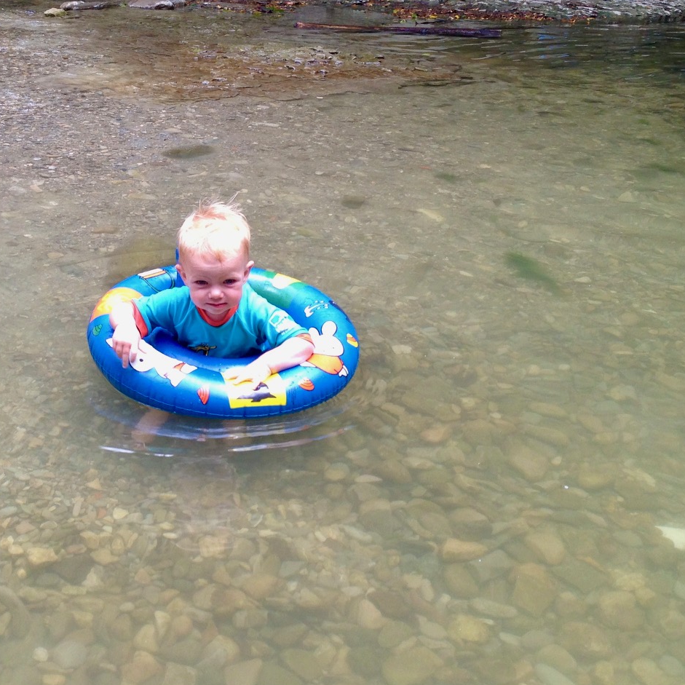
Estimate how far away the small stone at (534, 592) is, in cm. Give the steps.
Edges: (534, 563), (534, 615)
Real size ≈ 12.1 cm
Apparent size = 615 - 563 = 52 px
Focal length ≈ 940 px
Distance from the camera = focal length · real size / apparent size = 940 · 12.1 / 52 = 218.7 cm
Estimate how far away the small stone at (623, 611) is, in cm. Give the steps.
Edges: (598, 613), (642, 613)
Real size ≈ 10.0 cm
Apparent size = 642 - 598 = 44 px
Distance from the camera = focal length · real size / apparent size = 940 · 10.0 / 44 = 213.6 cm
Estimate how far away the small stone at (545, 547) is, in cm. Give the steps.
Edges: (530, 532), (562, 561)
Real size ≈ 10.5 cm
Apparent size = √((562 - 530)² + (561 - 532)²) = 43 px
Distance from the camera = focal length · real size / apparent size = 940 · 10.5 / 43 = 229.5 cm
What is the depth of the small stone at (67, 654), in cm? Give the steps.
Edges: (50, 654), (87, 654)
Real size ≈ 7.9 cm
Apparent size = 87 - 50 = 37 px
Distance from the camera = focal length · real size / apparent size = 940 · 7.9 / 37 = 200.7 cm
